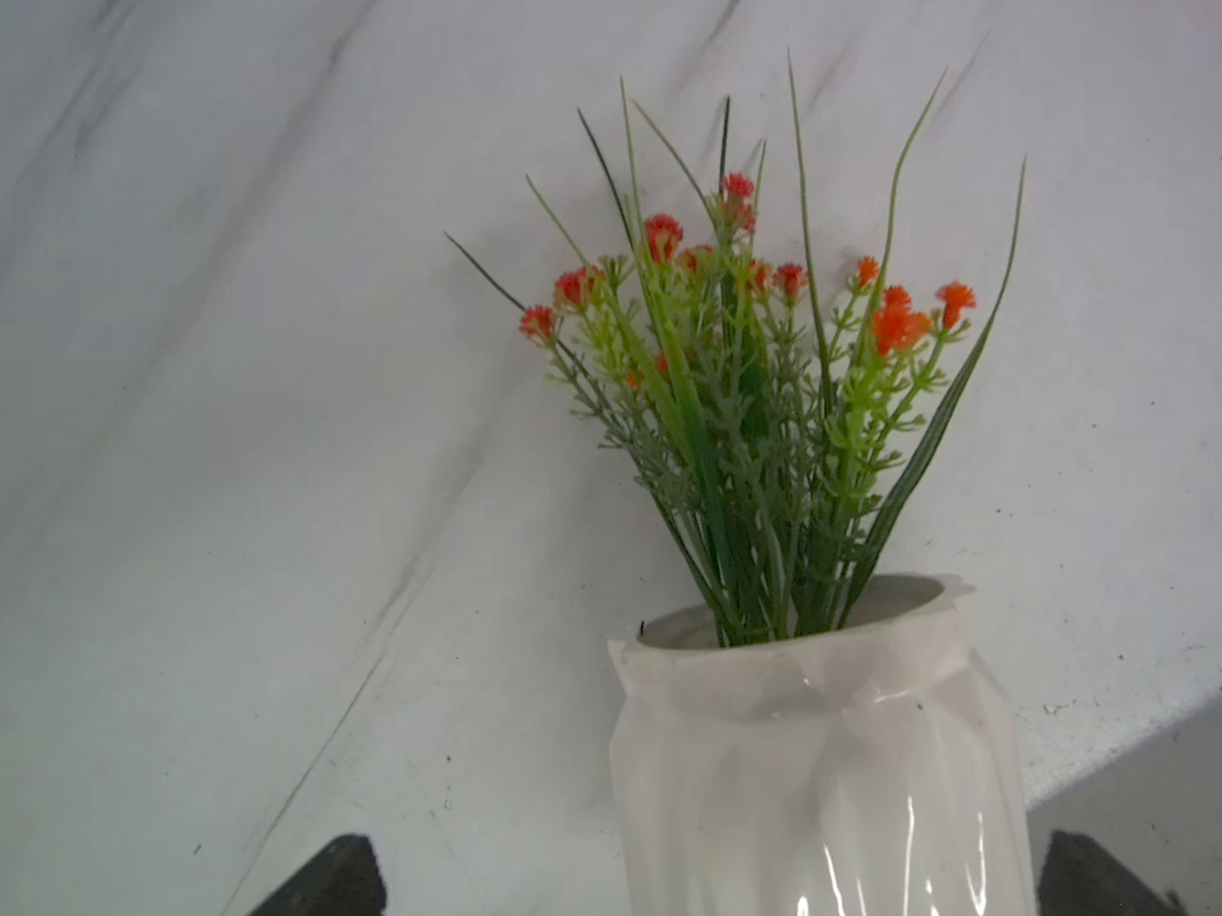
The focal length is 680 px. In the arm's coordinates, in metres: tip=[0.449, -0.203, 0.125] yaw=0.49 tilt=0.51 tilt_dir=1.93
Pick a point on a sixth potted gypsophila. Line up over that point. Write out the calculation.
Sixth potted gypsophila: at (821, 809)
Where the gripper would land: (670, 677)
Gap right in the picture ~ 0.024 m
Gap up in the picture ~ -0.004 m
Picture right, in the arm's axes = (cos(yaw), sin(yaw)) = (cos(0.49), sin(0.49)) = (0.882, 0.471)
Picture up, in the arm's axes = (-sin(yaw), cos(yaw)) = (-0.471, 0.882)
Move = gap right * picture right + gap up * picture up = 0.024 * (0.882, 0.471) + (-0.004) * (-0.471, 0.882) = (0.023, 0.008) m
New position = tip + move = (0.449, -0.203) + (0.023, 0.008) = (0.472, -0.195) m
Length of the move = sqrt(0.023**2 + 0.008**2) = 0.024 m
Lined up to begin with (within 0.02 m)? 0.024 >= 0.02, so no
